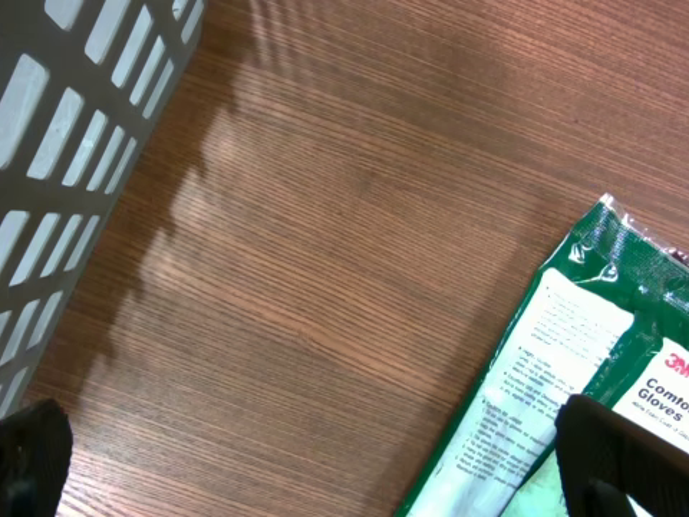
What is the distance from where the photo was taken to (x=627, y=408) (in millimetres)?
255

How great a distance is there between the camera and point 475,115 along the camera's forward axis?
0.26m

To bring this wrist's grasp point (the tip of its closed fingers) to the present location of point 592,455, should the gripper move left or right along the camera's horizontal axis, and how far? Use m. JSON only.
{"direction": "right", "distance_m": 0.049}

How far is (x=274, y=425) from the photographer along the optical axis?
25.2 centimetres

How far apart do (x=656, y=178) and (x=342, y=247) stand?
0.599ft

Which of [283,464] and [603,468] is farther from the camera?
[283,464]

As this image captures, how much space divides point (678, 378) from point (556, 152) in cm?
13.6

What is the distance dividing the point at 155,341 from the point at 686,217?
305 millimetres

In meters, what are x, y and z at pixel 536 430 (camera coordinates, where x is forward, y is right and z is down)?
(0.247, 0.099, 0.089)

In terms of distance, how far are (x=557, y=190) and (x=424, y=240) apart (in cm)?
8.1

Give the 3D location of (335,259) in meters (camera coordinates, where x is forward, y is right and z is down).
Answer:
(0.255, -0.006, 0.000)

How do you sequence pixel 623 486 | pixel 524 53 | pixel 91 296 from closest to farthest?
pixel 623 486 < pixel 91 296 < pixel 524 53

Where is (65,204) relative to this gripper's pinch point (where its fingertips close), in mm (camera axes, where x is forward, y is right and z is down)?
(61, -91, -53)

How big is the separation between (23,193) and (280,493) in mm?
204

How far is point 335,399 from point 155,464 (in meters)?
0.10

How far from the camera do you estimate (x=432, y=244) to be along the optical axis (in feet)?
0.85

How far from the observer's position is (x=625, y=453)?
7.5 centimetres

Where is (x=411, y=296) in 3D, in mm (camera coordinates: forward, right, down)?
(259, 36, 21)

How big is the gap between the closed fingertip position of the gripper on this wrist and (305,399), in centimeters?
16.5

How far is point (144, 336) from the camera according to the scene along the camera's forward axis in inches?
9.62

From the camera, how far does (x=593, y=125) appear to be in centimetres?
26.9

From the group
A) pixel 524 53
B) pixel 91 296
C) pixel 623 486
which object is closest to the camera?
pixel 623 486

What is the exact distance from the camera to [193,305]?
0.25 metres

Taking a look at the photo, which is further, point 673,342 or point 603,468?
point 673,342

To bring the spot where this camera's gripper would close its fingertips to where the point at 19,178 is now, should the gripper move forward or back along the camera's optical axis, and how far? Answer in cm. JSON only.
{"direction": "forward", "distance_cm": 2.2}

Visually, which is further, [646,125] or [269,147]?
[646,125]

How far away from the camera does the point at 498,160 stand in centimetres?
26.4
